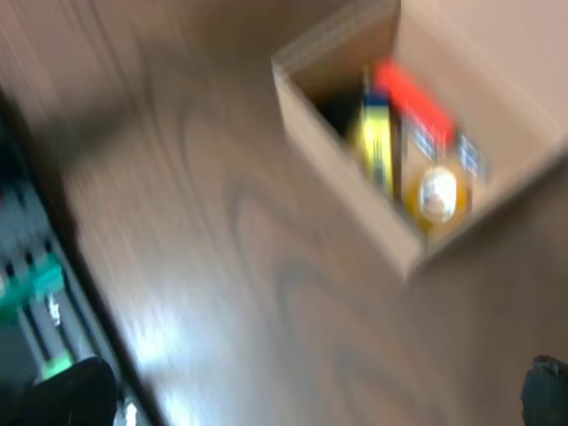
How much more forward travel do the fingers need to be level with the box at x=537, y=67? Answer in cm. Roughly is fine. 29 cm.
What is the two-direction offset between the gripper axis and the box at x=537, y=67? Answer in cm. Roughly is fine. Right by 18 cm, then up by 5 cm.
